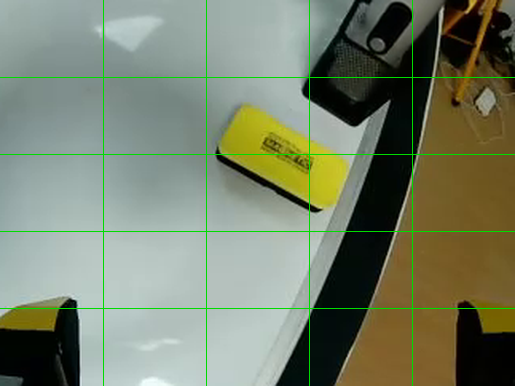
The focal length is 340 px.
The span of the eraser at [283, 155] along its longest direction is 11.2 centimetres.
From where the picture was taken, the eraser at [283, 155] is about 28.1 centimetres away.
